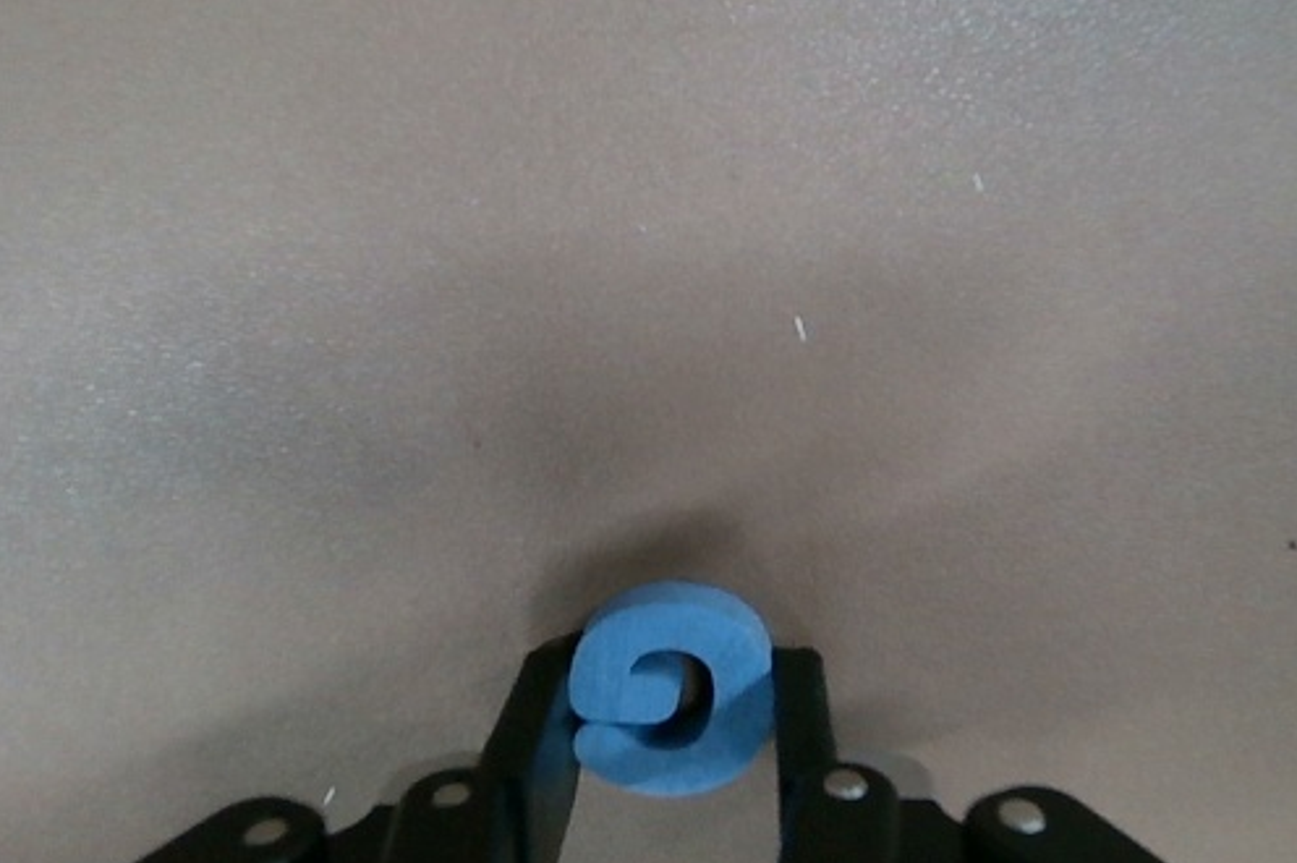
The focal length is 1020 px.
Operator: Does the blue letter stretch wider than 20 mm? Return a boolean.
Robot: true
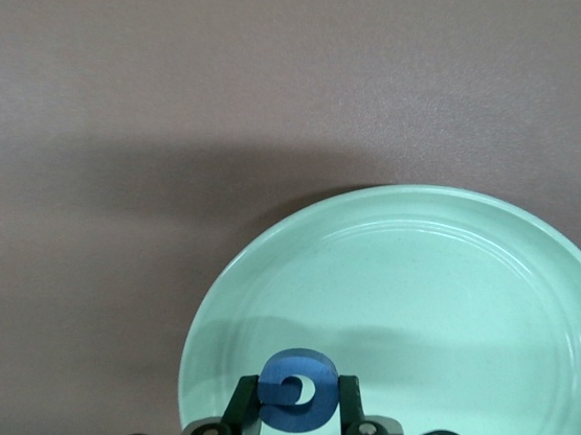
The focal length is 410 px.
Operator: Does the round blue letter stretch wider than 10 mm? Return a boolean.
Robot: true
